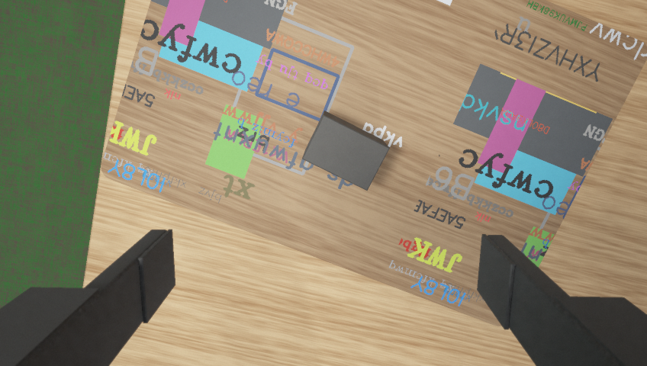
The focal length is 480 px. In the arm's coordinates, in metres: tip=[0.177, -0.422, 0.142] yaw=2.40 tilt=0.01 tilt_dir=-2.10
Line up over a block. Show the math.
Block: at (346, 151)
Going straight down, the gripper lands at: (328, 155)
Error right in the picture ≈ 0.014 m
Error up in the picture ≈ 0.004 m
Picture right, in the arm's axes = (cos(yaw), sin(yaw)) = (cos(2.40), sin(2.40)) = (-0.737, 0.675)
Picture up, in the arm's axes = (-sin(yaw), cos(yaw)) = (-0.675, -0.737)
Move = error right × picture right + error up × picture up = 0.014 × (-0.737, 0.675) + 0.004 × (-0.675, -0.737) = (-0.013, 0.007) m
Target = tip + move = (0.177, -0.422) + (-0.013, 0.007) = (0.164, -0.415) m
Length of the move = √((-0.013)² + 0.007²) = 0.015 m
Already lined up (within 0.02 m)? 0.015 < 0.02, so yes
